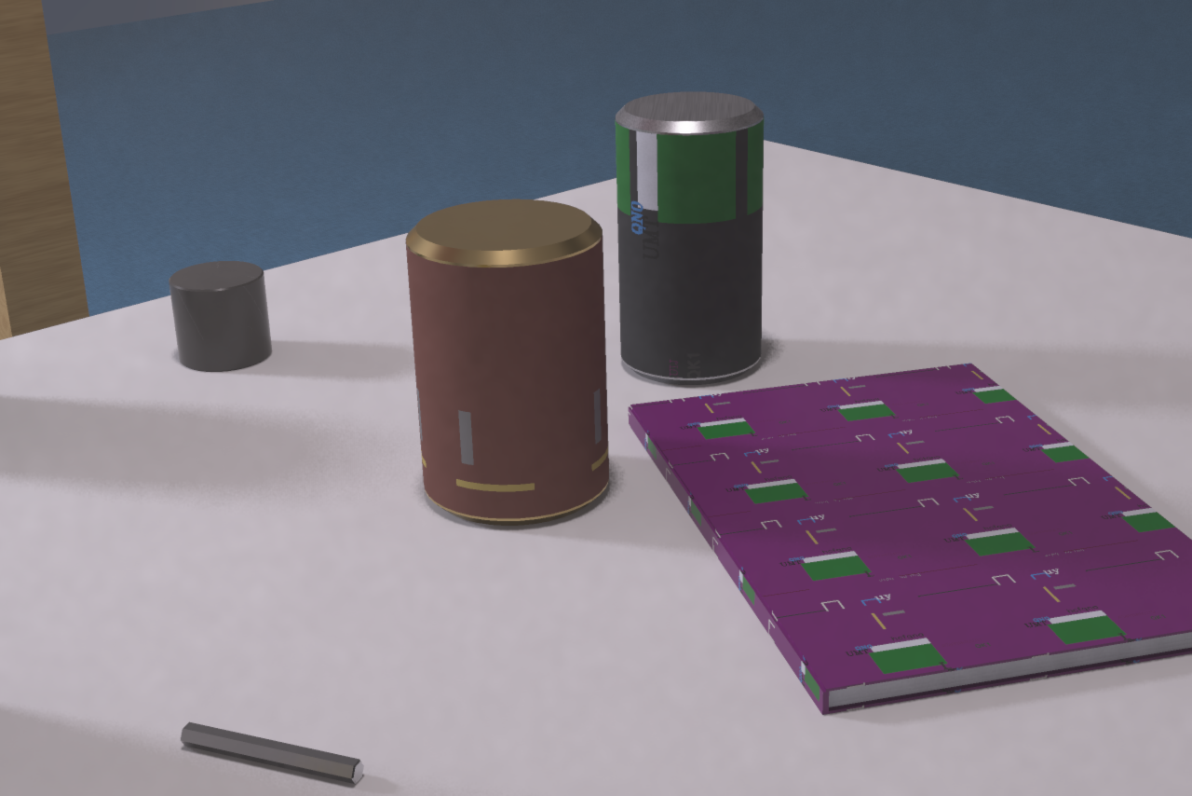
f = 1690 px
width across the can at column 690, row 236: 2.5 inches.
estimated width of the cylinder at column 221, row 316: 1.7 inches.
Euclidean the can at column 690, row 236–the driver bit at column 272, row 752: 12.8 inches.
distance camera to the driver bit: 19.8 inches.
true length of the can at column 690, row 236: 5.2 inches.
